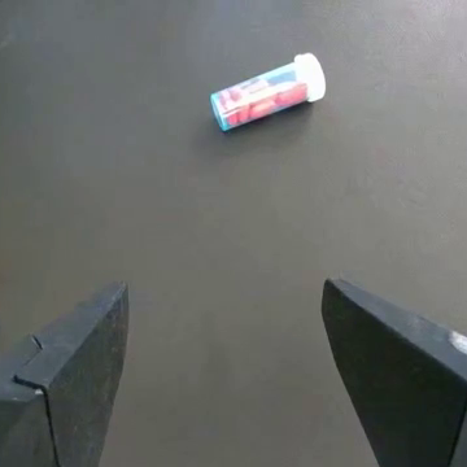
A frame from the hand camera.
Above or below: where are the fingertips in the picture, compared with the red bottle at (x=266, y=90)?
Below.
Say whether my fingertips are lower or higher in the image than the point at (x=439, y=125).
Lower.
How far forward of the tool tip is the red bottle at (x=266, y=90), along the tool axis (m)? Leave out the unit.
0.160
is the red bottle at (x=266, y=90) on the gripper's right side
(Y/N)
Y.
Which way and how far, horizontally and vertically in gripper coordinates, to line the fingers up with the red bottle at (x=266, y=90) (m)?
0.029 to the right, then 0.047 up
